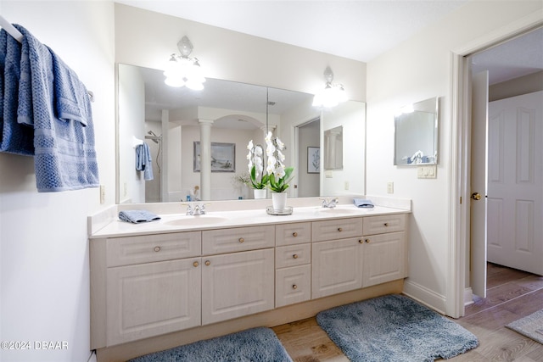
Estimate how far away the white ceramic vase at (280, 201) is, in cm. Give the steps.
Endpoints: (279, 192), (279, 211)
Physical size ≈ 15.5 cm
Apparent size = 211 − 192 = 19 px
Focal length ≈ 250 px
Depth = focal length × physical size ÷ apparent size = 250 × 15.5 ÷ 19 = 203.9 cm
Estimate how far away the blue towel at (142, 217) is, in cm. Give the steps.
Endpoints: (118, 216), (160, 217)
Physical size ≈ 27.4 cm
Apparent size = √((160 − 118)² + (217 − 216)²) = 42 px
Depth = focal length × physical size ÷ apparent size = 250 × 27.4 ÷ 42 = 163.1 cm
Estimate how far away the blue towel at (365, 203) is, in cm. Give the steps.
Endpoints: (353, 202), (373, 204)
Physical size ≈ 19.8 cm
Apparent size = √((373 − 353)² + (204 − 202)²) = 20 px
Depth = focal length × physical size ÷ apparent size = 250 × 19.8 ÷ 20 = 247.5 cm
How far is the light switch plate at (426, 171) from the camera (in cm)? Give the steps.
Endpoints: (417, 171), (436, 171)
Physical size ≈ 16.0 cm
Apparent size = 436 − 417 = 19 px
Depth = focal length × physical size ÷ apparent size = 250 × 16.0 ÷ 19 = 210.5 cm
